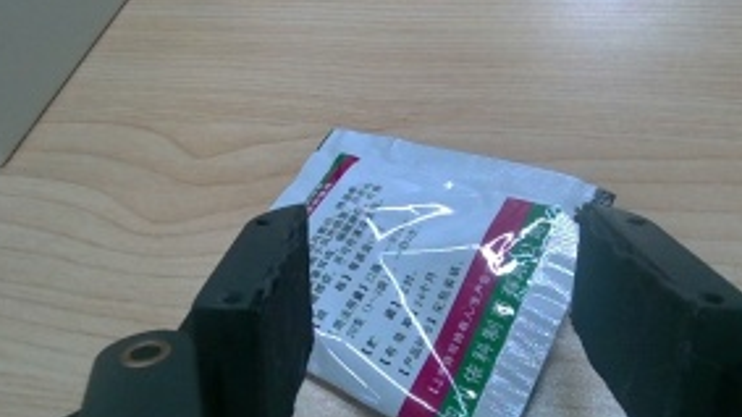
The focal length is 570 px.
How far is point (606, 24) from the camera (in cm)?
18.5
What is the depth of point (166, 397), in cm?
5.7
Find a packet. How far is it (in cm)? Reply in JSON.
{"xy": [431, 295], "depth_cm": 13.1}
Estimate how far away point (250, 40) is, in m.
0.207
